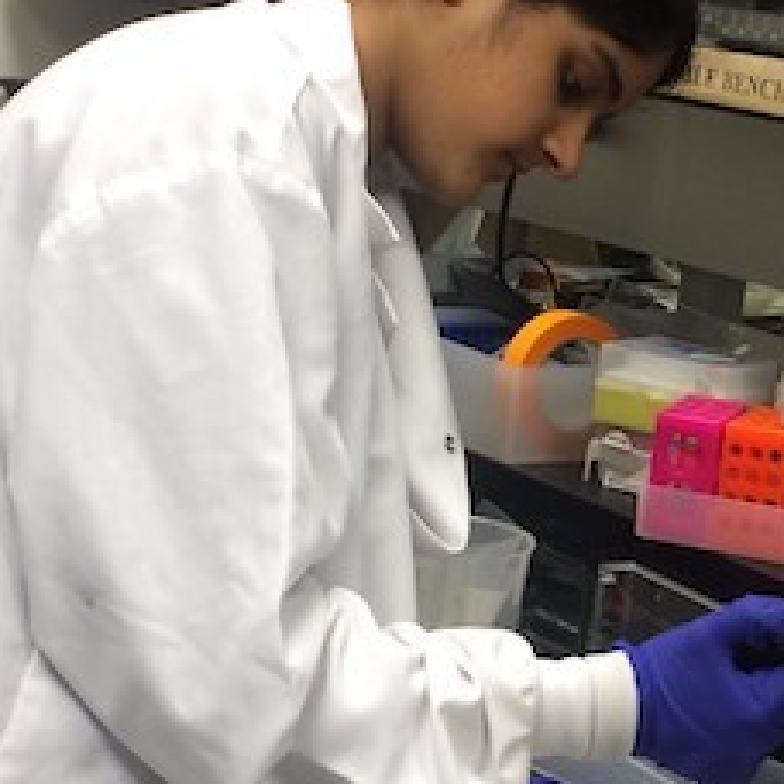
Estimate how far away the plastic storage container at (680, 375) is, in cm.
185.1
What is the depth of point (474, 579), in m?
1.64
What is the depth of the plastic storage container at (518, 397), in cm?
189.2
